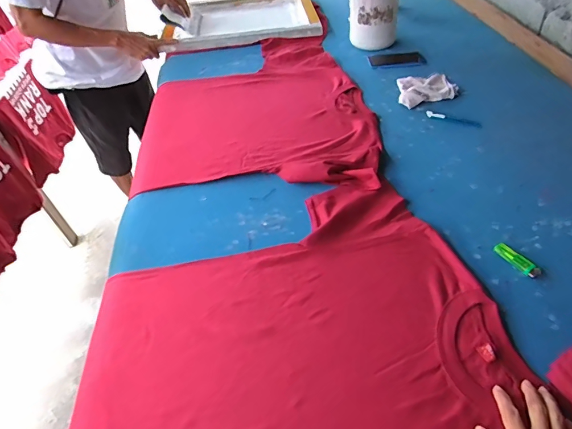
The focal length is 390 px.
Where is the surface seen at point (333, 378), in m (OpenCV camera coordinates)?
(0.067, 0.224, 0.544)

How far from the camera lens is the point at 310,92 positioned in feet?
3.57

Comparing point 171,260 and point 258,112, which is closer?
point 171,260

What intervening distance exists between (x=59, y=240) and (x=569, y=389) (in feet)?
6.54

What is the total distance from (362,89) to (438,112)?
0.22m

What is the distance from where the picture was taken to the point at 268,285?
654mm

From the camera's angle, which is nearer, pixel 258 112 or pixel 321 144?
pixel 321 144

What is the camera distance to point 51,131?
184.5 cm

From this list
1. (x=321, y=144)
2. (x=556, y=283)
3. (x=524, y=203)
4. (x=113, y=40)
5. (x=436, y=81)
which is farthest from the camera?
(x=113, y=40)

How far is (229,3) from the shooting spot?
158.3cm

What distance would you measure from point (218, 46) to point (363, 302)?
1.06 metres

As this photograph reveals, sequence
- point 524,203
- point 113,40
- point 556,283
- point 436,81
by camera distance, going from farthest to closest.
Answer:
point 113,40 > point 436,81 > point 524,203 > point 556,283

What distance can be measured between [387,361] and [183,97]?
0.84 metres

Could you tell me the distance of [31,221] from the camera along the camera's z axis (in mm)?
1828

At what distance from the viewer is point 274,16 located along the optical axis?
59.17 inches

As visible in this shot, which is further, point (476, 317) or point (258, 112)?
point (258, 112)

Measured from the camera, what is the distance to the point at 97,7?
49.18 inches

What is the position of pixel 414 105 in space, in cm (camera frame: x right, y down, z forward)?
(33.3, -28.1, 98.2)

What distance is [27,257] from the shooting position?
1.82m

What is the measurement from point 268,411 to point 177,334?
0.18m

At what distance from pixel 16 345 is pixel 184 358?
1538 mm

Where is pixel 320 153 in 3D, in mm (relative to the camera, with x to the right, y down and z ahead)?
(80, -137, 872)

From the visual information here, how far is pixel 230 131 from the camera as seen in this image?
0.98 m
